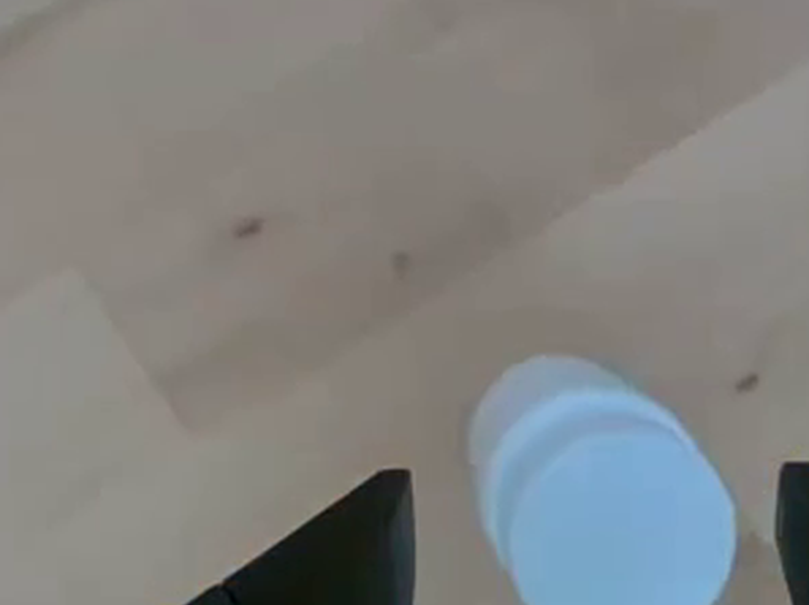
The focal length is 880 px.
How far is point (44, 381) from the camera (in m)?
0.197
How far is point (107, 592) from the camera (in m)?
0.203
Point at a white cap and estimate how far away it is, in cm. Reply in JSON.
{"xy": [601, 489], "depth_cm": 13.8}
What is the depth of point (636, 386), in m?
0.210
